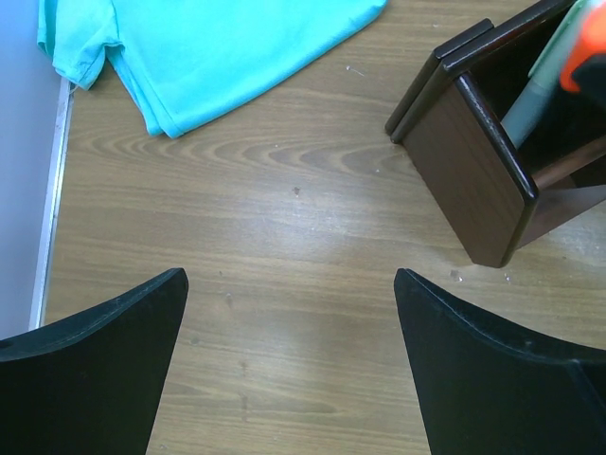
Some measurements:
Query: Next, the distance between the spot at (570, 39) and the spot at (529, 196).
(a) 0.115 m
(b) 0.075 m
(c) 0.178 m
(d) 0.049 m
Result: (b) 0.075 m
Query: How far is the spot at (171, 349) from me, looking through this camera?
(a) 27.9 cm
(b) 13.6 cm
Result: (b) 13.6 cm
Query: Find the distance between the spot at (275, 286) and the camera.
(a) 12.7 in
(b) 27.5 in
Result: (a) 12.7 in
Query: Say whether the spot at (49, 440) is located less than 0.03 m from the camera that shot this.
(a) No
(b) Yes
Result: (a) No
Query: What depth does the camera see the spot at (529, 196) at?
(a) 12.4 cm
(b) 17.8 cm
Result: (b) 17.8 cm
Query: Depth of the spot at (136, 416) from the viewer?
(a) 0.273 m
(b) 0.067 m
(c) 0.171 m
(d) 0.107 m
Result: (d) 0.107 m
